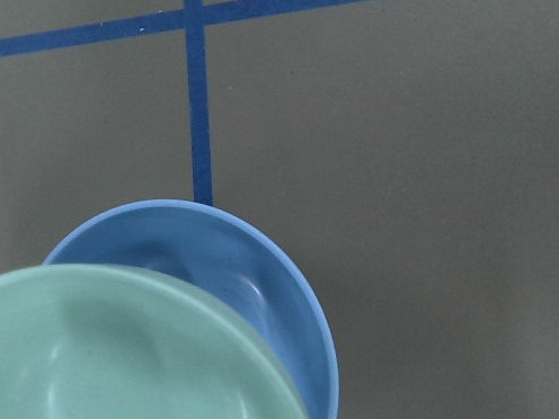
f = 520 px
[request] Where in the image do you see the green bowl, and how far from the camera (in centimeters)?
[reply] x=104, y=389, 18.9cm
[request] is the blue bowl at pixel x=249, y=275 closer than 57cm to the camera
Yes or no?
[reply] yes
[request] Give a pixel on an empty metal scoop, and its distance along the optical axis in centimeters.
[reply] not in the image
